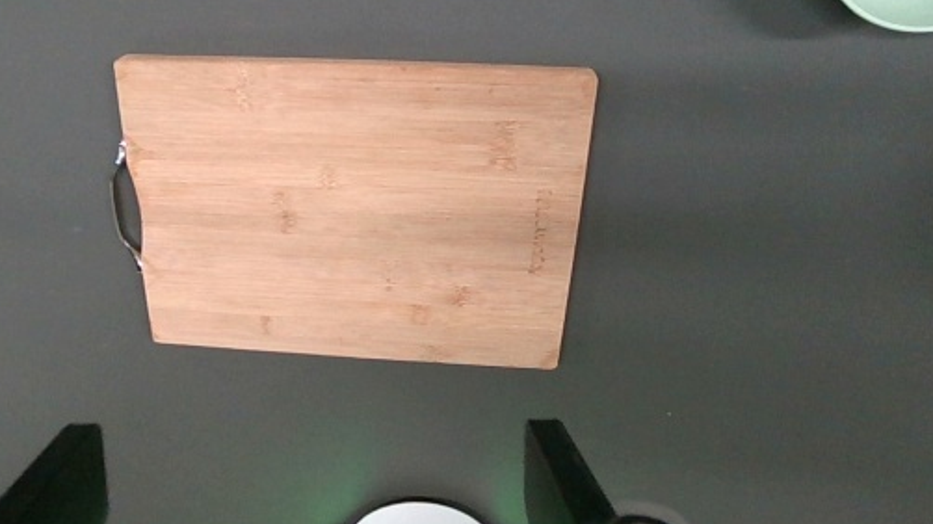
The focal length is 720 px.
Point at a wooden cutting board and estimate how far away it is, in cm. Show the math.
Position in the image: (357, 209)
Edge pixels: (138, 203), (579, 219)
Apparent span = sqrt((579 - 138)^2 + (219 - 203)^2) = 441 px
True span: about 32.5 cm
Depth = focal length * true span / apparent span = 720 * 32.5 / 441 = 53.1 cm
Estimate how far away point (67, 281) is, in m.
0.591
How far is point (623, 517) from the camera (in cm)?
10.9
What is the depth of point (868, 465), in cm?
58.7
